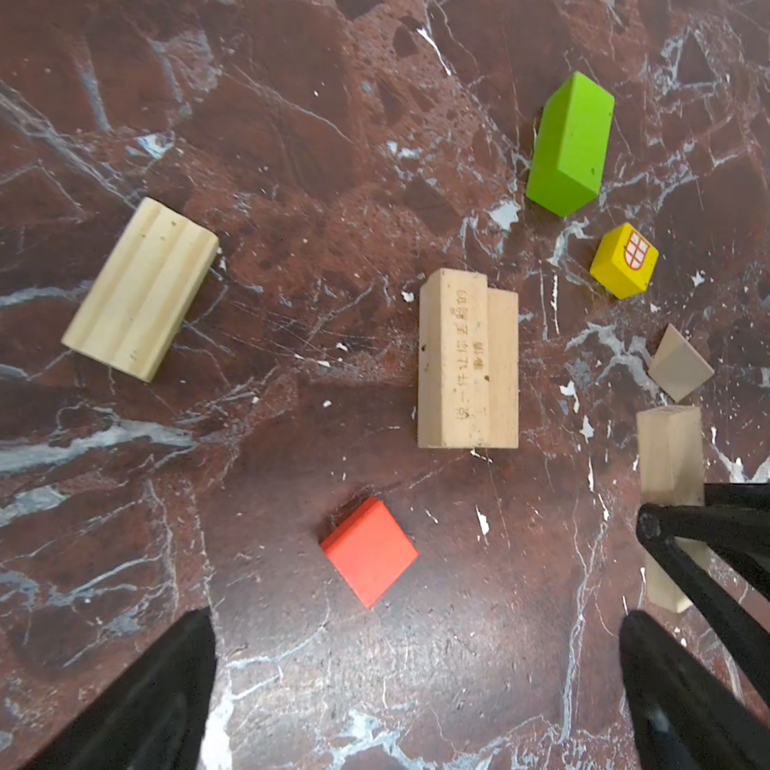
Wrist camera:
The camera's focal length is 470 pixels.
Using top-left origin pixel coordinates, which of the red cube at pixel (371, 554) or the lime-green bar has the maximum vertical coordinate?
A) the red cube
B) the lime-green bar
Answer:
A
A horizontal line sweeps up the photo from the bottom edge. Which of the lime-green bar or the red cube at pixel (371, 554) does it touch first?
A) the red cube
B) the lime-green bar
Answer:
A
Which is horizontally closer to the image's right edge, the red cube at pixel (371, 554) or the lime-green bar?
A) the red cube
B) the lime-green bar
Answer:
B
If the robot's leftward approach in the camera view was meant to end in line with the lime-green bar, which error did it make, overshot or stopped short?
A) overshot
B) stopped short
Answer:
A
